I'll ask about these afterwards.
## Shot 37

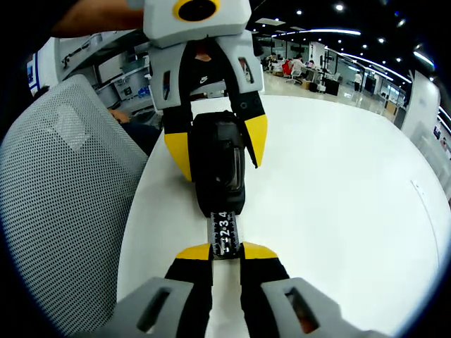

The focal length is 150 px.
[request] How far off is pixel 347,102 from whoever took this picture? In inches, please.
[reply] ~116.6 inches.
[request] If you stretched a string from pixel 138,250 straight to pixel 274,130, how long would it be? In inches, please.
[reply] ~11.3 inches.
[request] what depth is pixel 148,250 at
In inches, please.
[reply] ~4.8 inches.
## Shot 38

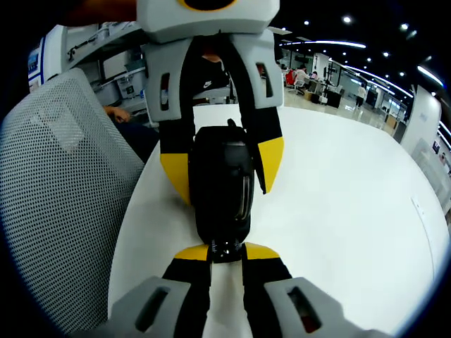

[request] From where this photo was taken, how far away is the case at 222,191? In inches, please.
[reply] ~3.9 inches.
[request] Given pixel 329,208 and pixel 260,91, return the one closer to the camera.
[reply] Pixel 260,91.
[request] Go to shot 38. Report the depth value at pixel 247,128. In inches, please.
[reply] ~4.1 inches.
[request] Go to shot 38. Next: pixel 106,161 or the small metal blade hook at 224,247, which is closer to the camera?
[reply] The small metal blade hook at 224,247.
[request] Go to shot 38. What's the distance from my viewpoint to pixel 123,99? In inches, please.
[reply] ~36.6 inches.
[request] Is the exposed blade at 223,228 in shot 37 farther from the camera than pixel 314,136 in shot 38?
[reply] No.
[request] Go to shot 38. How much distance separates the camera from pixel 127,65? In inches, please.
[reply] ~32.5 inches.
